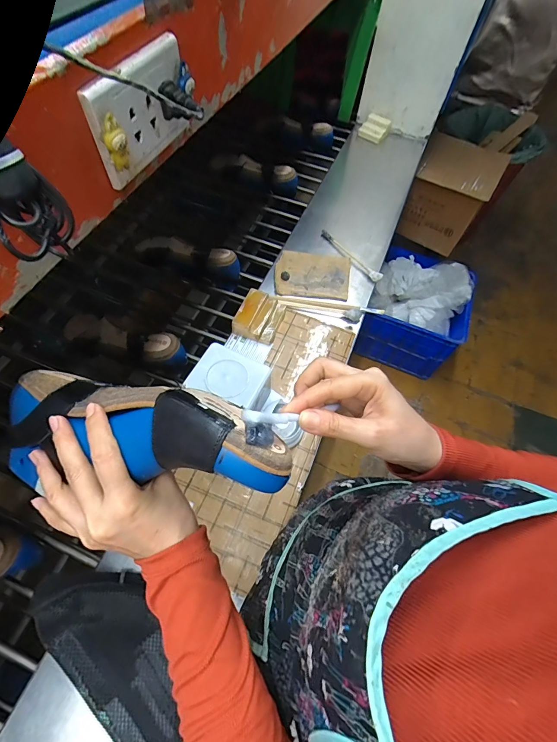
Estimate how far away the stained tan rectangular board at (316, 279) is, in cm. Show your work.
Opposite edges: (274, 272), (349, 279)
Real size ≈ 17.1 cm
Apparent size = √((349 − 274)² + (279 − 272)²) = 75 px
Focal length ≈ 340 px
Depth = focal length × real size / apparent size = 340 × 17.1 / 75 = 77.5 cm
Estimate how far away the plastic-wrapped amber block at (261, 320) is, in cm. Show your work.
Opposite edges: (268, 293), (248, 339)
Real size ≈ 9.8 cm
Apparent size = √((268 − 248)² + (339 − 293)²) = 50 px
Depth = focal length × real size / apparent size = 340 × 9.8 / 50 = 66.6 cm
